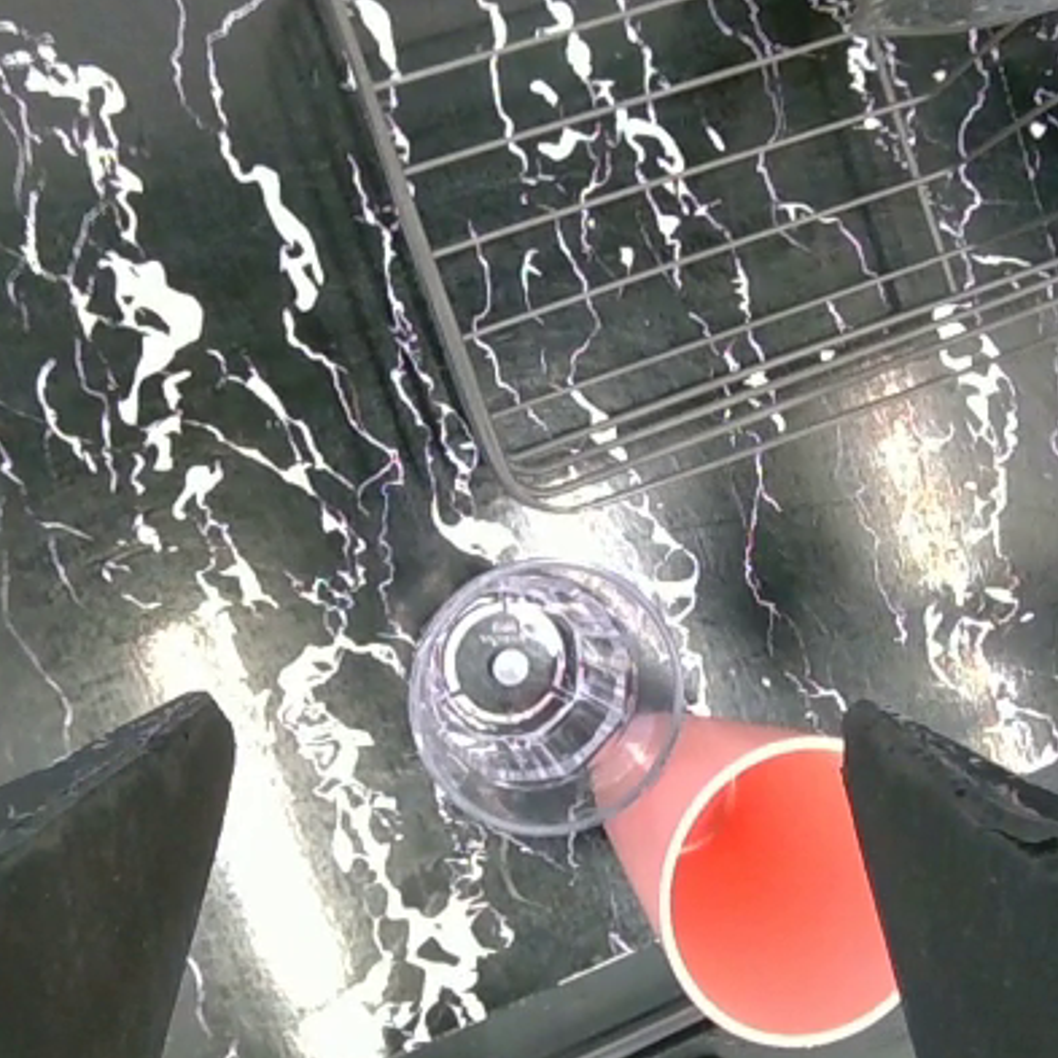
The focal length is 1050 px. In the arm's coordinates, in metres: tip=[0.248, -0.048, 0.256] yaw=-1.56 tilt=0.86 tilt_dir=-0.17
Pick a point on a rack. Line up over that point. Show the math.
Rack: pixel (655, 316)
Where the gripper would land: (411, 617)
Offset right in the image ≈ 0.092 m
Offset up in the image ≈ 0.117 m
Image right, in the arm's axes = (cos(yaw), sin(yaw)) = (cos(-1.56), sin(-1.56)) = (0.011, -1.000)
Image up, in the arm's axes = (-sin(yaw), cos(yaw)) = (1.000, 0.011)
Move = offset right · image right + offset up · image up = 0.092 · (0.011, -1.000) + 0.117 · (1.000, 0.011) = (0.118, -0.091) m
New position = tip + move = (0.248, -0.048) + (0.118, -0.091) = (0.366, -0.139) m
Distance to move = √(0.118² + (-0.091)²) = 0.149 m
Lined up already (within 0.02 m)? 0.149 ≥ 0.02, so no
